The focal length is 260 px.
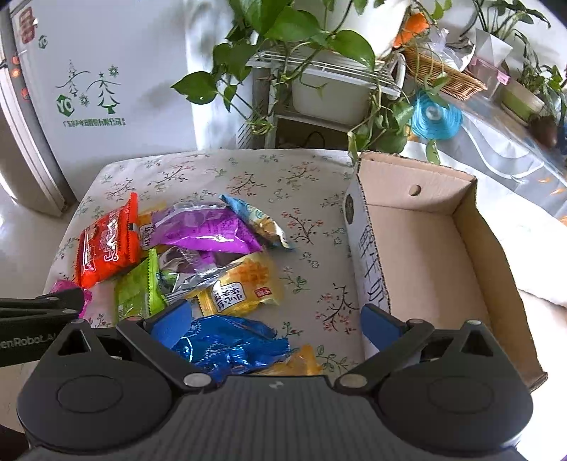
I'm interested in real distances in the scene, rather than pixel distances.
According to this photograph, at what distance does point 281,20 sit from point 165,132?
27.7 cm

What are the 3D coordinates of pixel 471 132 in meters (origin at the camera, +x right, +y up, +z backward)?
(0.361, 0.202, -0.355)

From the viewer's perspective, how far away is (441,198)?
319 mm

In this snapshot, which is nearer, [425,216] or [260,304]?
[260,304]

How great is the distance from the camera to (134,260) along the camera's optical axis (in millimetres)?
231

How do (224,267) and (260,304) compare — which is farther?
(260,304)

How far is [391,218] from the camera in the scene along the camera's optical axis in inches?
12.99

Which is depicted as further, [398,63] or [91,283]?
[398,63]

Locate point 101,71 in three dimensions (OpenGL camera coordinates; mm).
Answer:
(-298, 293, -305)

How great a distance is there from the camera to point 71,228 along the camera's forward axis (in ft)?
0.992

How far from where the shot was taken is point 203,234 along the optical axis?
0.231 meters

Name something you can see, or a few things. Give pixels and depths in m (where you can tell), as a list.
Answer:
- wicker basket (439, 67)
- open cardboard box (426, 248): 0.305 m
- blue ribbon spool (435, 117): 0.368 m

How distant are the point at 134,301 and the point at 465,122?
56.0cm

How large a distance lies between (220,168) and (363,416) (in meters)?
0.400

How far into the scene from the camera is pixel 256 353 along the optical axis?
163 mm

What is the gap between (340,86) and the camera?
0.518 metres

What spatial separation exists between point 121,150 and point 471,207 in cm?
63.8

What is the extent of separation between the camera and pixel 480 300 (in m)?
0.261
